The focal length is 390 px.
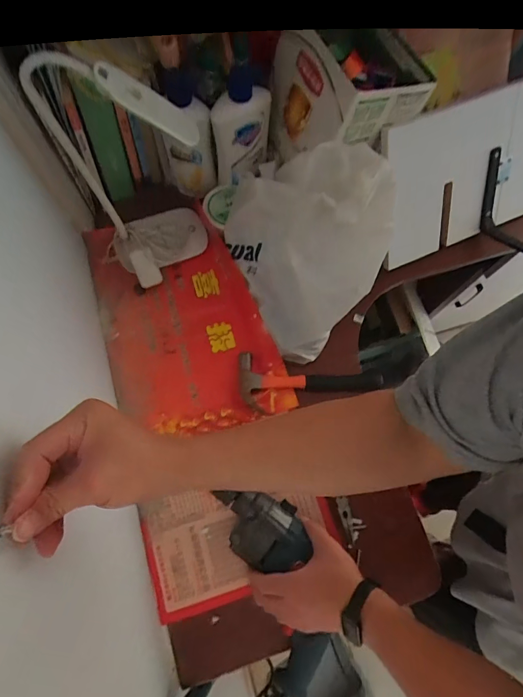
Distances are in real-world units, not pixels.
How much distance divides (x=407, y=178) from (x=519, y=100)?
0.664 ft

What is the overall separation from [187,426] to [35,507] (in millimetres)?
357

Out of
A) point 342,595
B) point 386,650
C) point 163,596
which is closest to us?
point 386,650

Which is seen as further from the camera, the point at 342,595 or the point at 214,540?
the point at 214,540

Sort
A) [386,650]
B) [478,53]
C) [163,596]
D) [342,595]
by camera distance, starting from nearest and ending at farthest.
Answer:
[386,650] → [342,595] → [163,596] → [478,53]

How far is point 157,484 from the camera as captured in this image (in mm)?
314

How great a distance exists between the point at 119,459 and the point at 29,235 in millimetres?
480

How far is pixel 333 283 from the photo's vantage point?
0.604 m

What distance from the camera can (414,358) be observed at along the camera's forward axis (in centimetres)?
125.8

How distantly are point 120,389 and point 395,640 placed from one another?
0.512m

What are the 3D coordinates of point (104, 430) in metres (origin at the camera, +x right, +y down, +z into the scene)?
(-0.122, 0.064, 0.306)

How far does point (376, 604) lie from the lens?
0.461 metres

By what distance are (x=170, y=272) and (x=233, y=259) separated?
117 mm

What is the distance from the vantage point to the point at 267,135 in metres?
0.670

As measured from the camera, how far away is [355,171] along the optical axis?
0.552 m

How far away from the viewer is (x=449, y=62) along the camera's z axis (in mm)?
597

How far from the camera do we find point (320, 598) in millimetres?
484

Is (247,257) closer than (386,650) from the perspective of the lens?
No

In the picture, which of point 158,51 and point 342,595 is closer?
point 342,595

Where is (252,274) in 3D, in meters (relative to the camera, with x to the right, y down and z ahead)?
(-0.016, -0.124, 0.665)

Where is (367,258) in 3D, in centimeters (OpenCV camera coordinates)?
(15.6, -13.2, 58.0)

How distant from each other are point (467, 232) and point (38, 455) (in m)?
0.779

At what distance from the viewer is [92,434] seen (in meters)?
0.301
